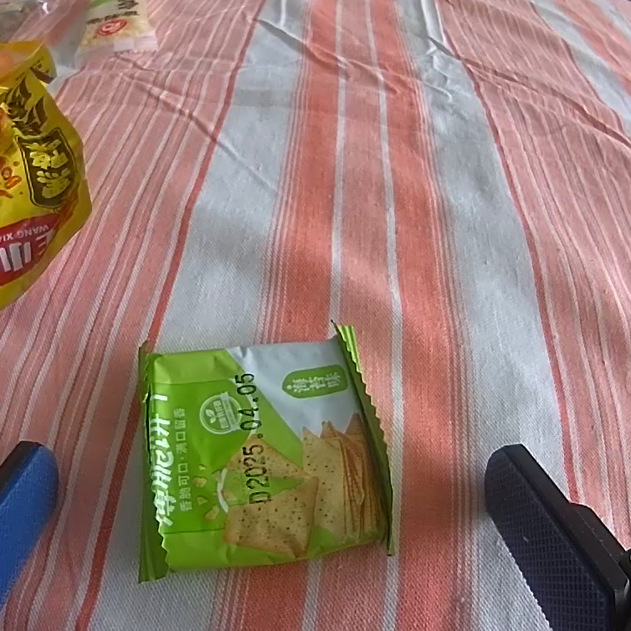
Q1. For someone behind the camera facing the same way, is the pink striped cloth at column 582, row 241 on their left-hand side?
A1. No.

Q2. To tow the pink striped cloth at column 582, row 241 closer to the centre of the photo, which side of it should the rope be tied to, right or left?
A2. Left.

